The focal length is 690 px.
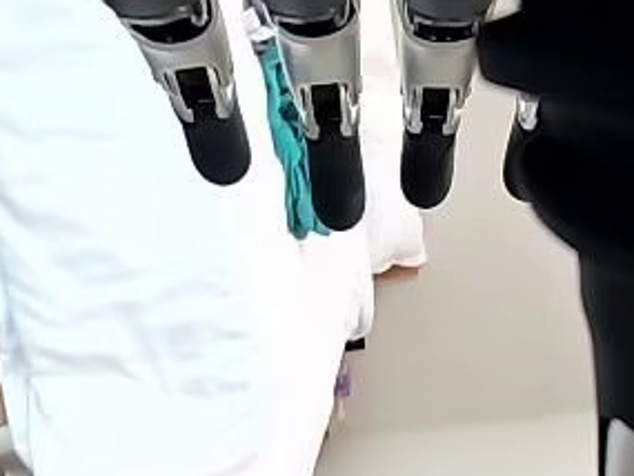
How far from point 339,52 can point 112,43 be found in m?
0.515

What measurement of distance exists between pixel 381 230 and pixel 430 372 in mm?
489

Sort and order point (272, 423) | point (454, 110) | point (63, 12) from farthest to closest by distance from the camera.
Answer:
point (272, 423), point (63, 12), point (454, 110)

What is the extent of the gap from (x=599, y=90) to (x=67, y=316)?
63.0 centimetres

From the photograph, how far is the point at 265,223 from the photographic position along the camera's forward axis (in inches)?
27.79

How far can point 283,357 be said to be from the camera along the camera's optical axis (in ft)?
2.338

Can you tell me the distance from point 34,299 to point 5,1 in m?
0.238

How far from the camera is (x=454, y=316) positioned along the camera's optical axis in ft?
6.126

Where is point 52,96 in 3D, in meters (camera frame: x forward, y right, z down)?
(0.622, -0.211, -0.112)

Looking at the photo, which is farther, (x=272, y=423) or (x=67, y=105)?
(x=272, y=423)

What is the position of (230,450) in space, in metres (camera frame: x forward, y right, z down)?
(0.654, -0.080, 0.200)

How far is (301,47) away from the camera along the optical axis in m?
0.144

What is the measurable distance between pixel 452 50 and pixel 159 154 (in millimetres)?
514

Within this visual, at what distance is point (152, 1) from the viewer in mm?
115

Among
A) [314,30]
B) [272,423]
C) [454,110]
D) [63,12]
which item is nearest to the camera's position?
[314,30]

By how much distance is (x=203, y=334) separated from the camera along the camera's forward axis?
647 millimetres

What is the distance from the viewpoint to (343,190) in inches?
7.03

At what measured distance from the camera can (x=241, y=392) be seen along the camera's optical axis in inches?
26.01

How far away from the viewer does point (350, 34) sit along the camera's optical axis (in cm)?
14.3

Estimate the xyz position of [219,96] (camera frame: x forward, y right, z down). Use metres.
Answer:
(0.160, -0.020, -0.030)

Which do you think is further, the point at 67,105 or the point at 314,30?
the point at 67,105

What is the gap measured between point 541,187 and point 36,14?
2.042ft
